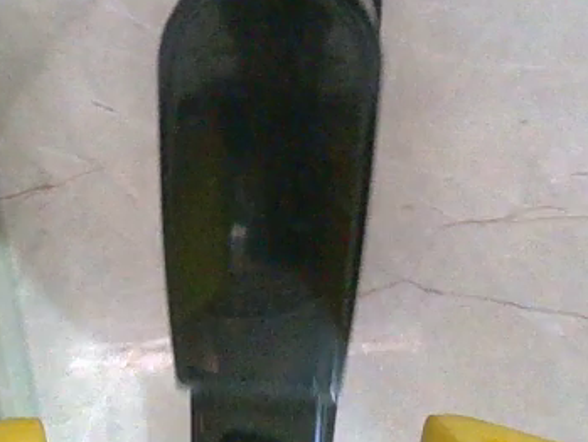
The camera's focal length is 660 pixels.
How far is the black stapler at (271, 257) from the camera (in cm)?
9.0
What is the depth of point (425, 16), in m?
0.129
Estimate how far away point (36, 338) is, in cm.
16.4
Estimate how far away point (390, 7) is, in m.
0.129
